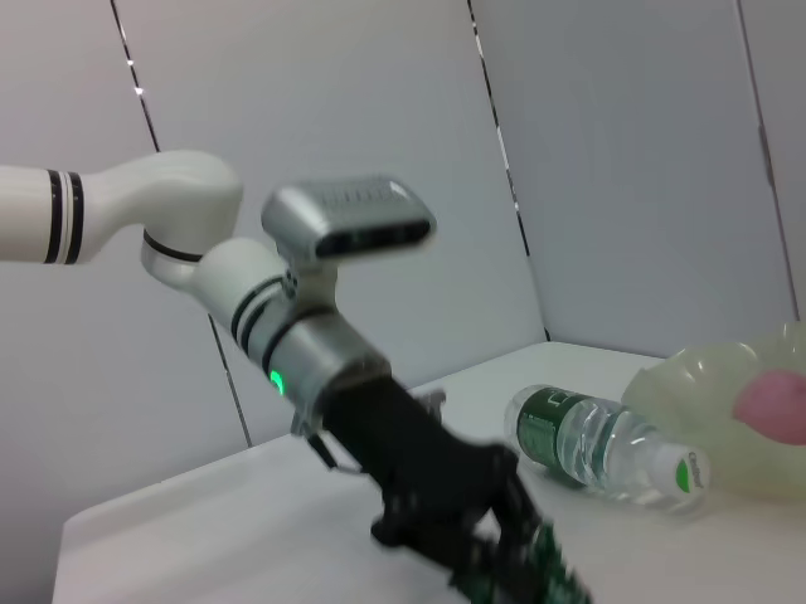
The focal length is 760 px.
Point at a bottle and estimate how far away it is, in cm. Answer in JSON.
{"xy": [607, 448], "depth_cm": 48.0}
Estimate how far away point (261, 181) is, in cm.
86.1
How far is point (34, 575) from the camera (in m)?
0.80
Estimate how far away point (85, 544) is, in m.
0.69
